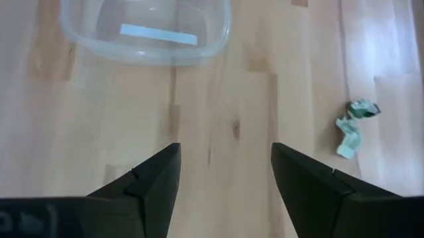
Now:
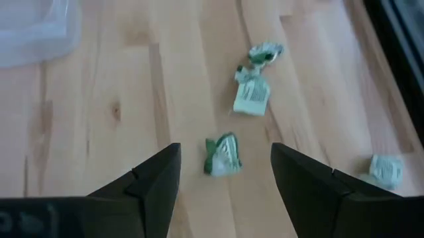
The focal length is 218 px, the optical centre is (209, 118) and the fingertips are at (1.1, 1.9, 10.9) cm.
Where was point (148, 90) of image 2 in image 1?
[263, 116]
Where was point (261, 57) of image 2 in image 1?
[361, 112]
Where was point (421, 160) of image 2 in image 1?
out of view
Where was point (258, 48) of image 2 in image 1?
[360, 104]
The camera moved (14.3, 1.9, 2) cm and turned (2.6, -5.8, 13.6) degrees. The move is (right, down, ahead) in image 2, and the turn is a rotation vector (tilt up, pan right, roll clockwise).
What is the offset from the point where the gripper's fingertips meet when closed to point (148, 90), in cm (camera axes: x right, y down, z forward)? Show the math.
Same point in image 1: (263, 116)
Lens distortion: small
With the camera's turn undone = (263, 116) rotated by (-2.6, 5.8, -13.6) degrees = (286, 110)
Disparity in x = 286 - 148 = 138 px
Pixels from centre = 286 - 209 = 77 px
Depth = (focal length * move right - pixels from centre * move ahead) / disparity = (218 * 14.3 - 77 * 2) / 138 = (3117.4 - 154) / 138 = 2963.4 / 138 = 21.5 cm
Right of the camera = (x - centre x) * depth / focal length = (148 - 209) * 21.5 / 218 = -6.0 cm
Down from the camera = (y - centre y) * depth / focal length = (90 - 118) * 21.5 / 218 = -2.8 cm
From the fingertips = (right, down, depth) - fingertips = (-6.0, -2.8, 21.5) - (1.1, 1.9, 10.9) = (-7.1, -4.7, 10.6) cm
Between the fingers? no
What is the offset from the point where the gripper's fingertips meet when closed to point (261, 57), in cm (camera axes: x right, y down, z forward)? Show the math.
Same point in image 1: (361, 112)
Lens distortion: small
With the camera's turn undone = (361, 112) rotated by (-2.6, 5.8, -13.6) degrees = (390, 81)
Disparity in x = 390 - 261 = 129 px
Pixels from centre = 390 - 209 = 181 px
Depth = (focal length * move right - pixels from centre * move ahead) / disparity = (218 * 14.3 - 181 * 2) / 129 = (3117.4 - 362) / 129 = 2755.4 / 129 = 21.4 cm
Right of the camera = (x - centre x) * depth / focal length = (261 - 209) * 21.4 / 218 = 5.1 cm
Down from the camera = (y - centre y) * depth / focal length = (57 - 118) * 21.4 / 218 = -6.0 cm
From the fingertips = (right, down, depth) - fingertips = (5.1, -6.0, 21.4) - (1.1, 1.9, 10.9) = (4.0, -7.9, 10.5) cm
Between the fingers? no
